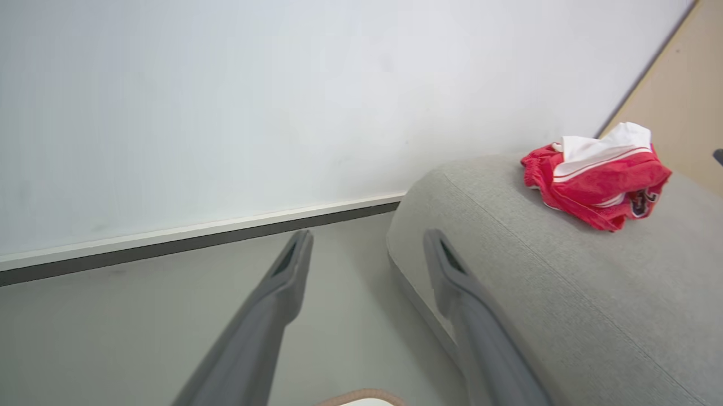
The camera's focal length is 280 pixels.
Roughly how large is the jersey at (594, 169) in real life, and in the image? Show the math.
Real size ~ 15.8 cm
Opposite edges: (579, 136), (621, 228)
Size in pixels = sqrt((621 - 579)**2 + (228 - 136)**2) = 101 px
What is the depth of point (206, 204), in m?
0.580
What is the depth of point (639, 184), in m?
0.361
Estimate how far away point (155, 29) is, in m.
0.364
